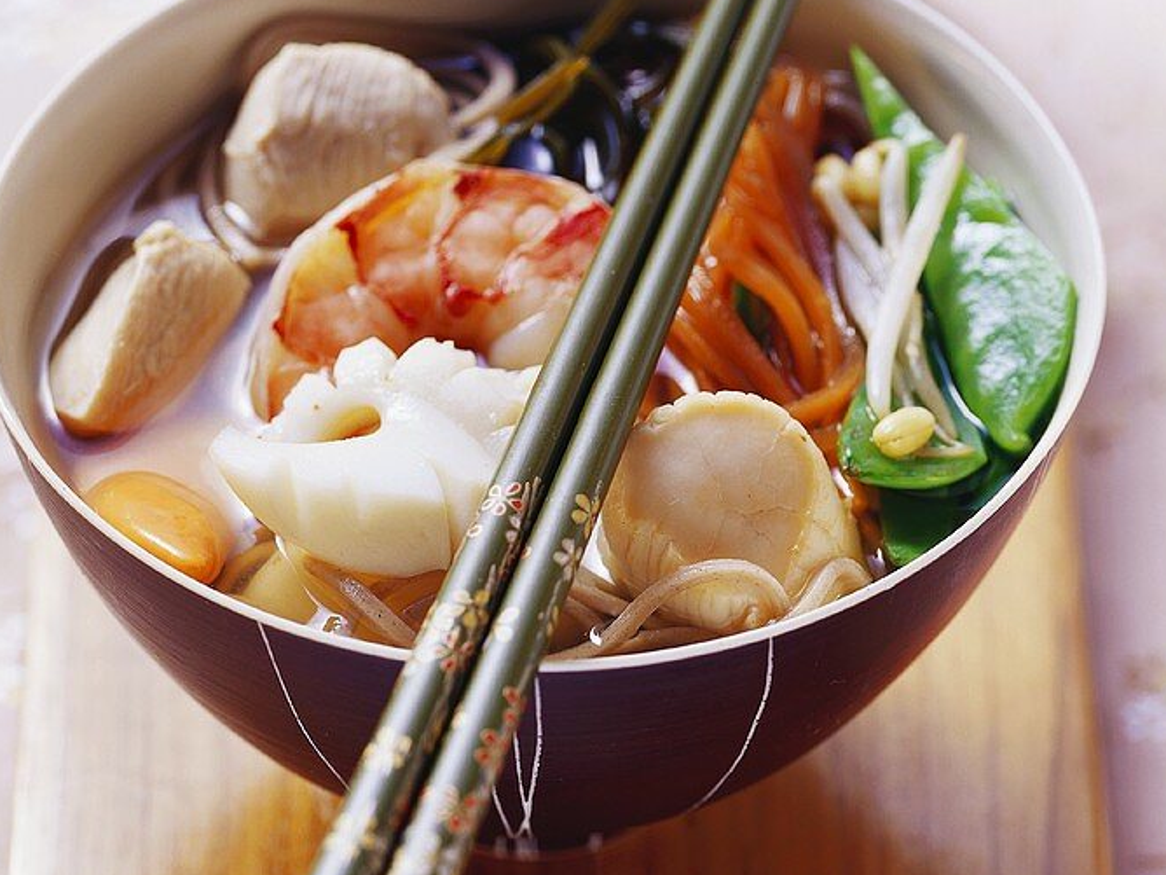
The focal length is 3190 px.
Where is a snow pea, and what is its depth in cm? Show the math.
Position in the image: (985, 282)
Endpoints: (857, 48), (1042, 416)
Apparent span = sqrt((1042 - 857)**2 + (416 - 48)**2) = 412 px
True span ~ 6.1 cm
Depth = focal length * true span / apparent span = 3190 * 6.1 / 412 = 47.2 cm
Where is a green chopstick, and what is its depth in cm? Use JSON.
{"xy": [580, 489], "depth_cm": 41.8}
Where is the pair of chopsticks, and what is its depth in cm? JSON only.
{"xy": [552, 481], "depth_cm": 42.6}
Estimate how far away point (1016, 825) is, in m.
0.495
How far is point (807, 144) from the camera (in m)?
0.514
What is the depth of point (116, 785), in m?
0.500
